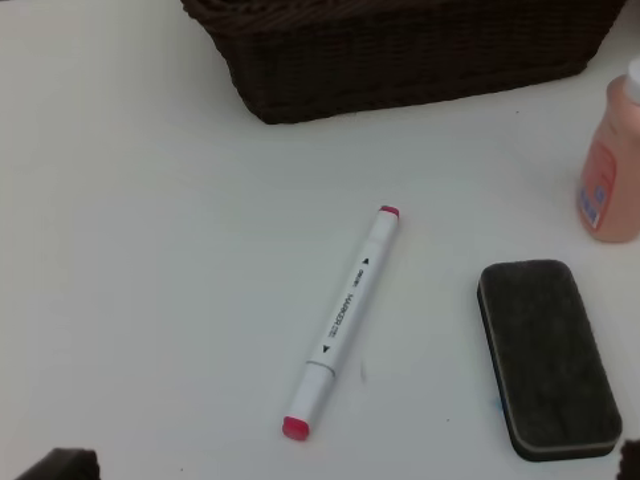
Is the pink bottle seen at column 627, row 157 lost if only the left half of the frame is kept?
Yes.
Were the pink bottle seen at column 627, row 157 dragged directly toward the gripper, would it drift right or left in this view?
Left.
